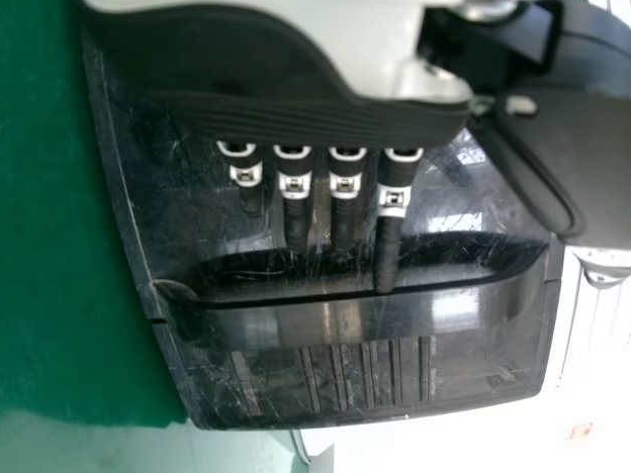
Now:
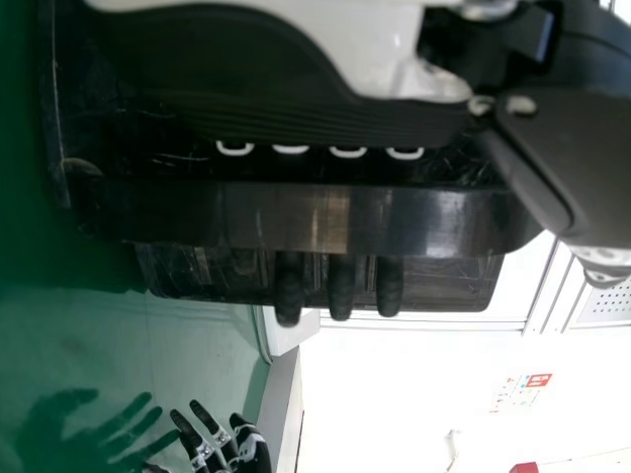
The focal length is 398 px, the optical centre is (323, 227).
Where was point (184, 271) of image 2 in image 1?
[231, 405]
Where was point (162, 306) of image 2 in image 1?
[205, 436]
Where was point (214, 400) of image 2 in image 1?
out of view
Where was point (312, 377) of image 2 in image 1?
[351, 470]
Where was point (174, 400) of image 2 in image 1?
out of view
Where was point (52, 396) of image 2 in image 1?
out of view
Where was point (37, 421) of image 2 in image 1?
out of view
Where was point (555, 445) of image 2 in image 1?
out of view
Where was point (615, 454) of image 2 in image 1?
out of view
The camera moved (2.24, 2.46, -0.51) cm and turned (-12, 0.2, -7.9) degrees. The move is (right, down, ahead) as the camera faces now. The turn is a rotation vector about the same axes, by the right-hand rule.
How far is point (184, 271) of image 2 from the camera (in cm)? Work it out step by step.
In image 1: (231, 405)
Lens distortion: too large to triangulate
Estimated depth ≈ 26.4 cm
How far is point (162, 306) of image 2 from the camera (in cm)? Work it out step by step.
In image 1: (205, 436)
Lens distortion: too large to triangulate
Estimated depth ≈ 32.0 cm
